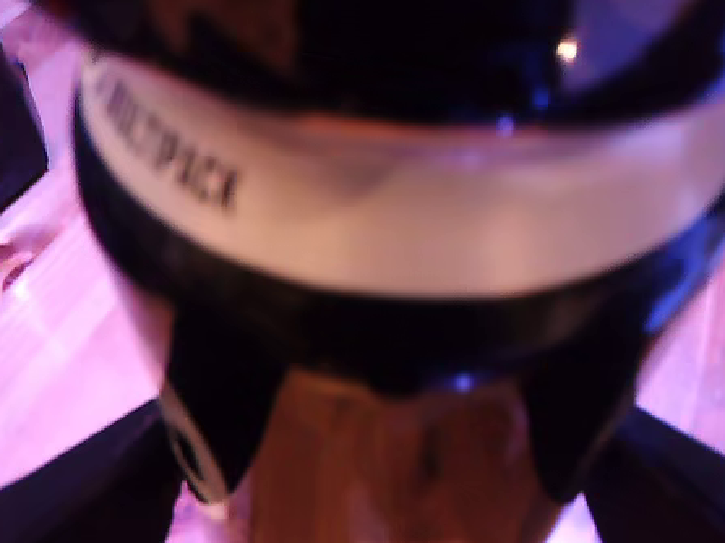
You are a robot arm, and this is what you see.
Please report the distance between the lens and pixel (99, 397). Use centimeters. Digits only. 28.8
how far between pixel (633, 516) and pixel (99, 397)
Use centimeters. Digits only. 23.0
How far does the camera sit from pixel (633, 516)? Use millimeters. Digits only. 107
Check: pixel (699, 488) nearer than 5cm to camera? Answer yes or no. no
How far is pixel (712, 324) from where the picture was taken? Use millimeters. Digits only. 319
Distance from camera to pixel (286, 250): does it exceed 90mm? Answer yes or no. no
